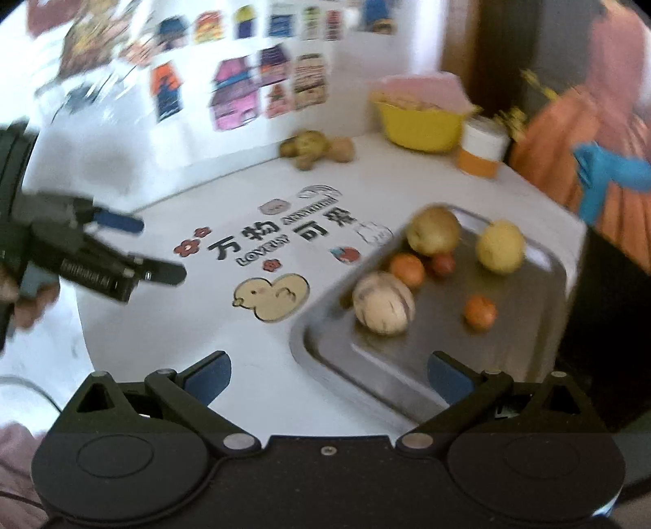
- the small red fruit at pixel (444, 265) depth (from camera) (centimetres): 29.5
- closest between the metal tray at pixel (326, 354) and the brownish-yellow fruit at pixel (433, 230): metal tray
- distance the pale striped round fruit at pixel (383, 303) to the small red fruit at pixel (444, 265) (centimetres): 10.4
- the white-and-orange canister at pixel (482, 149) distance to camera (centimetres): 44.6
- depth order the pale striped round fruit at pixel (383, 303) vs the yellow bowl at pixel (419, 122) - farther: yellow bowl
